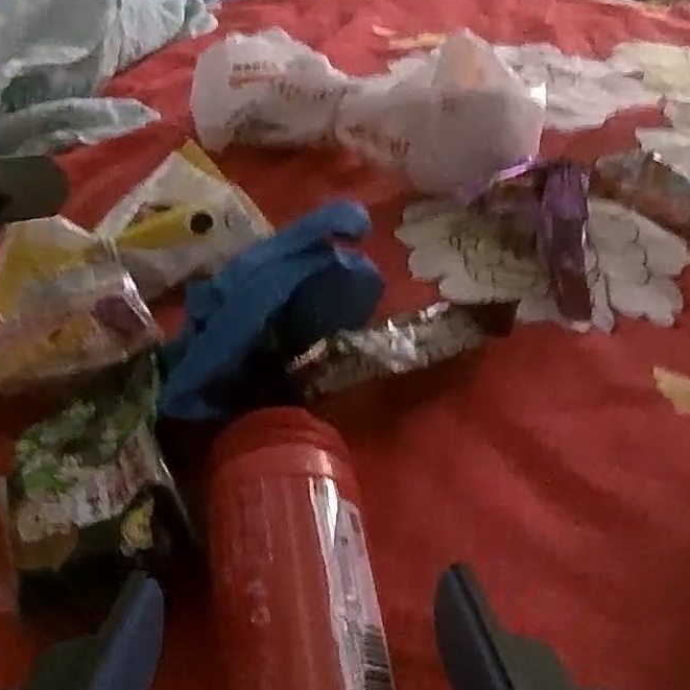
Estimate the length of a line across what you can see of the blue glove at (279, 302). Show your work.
Physical span ≈ 5.9 cm
Endpoints: (165, 378), (357, 252)
Span in pixels = √((357 - 165)² + (378 - 252)²) = 230 px
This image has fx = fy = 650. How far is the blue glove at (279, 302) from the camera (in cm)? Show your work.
Distance = focal length · physical span / span in pixels = 650 · 5.9 / 230 = 16.7 cm
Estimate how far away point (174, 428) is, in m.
0.17
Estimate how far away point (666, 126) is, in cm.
26.6
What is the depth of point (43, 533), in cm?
14.8
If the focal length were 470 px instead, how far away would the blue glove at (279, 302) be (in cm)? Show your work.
Distance = focal length · physical span / span in pixels = 470 · 5.9 / 230 = 12.1 cm
